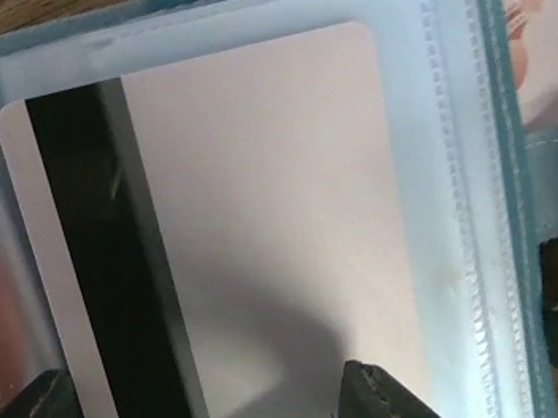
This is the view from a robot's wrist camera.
> Work out how far the surface at x=514, y=83 is from the camera's viewpoint. (in centimeters) A rough figure will do.
11 centimetres
> Depth of the surface at x=379, y=410 from the viewer, in centimeters? A rough figure will do.
8 centimetres
> Taking 20 centimetres as the threshold, is the surface at x=70, y=309 beyond it from the camera?
No
> How far from the surface at x=93, y=344 is the surface at x=514, y=83, in centimeters? A rough figure will do.
8 centimetres
> Q: distance between the surface at x=379, y=410 and the surface at x=0, y=61, in centimeters? A rough figure will do.
6 centimetres
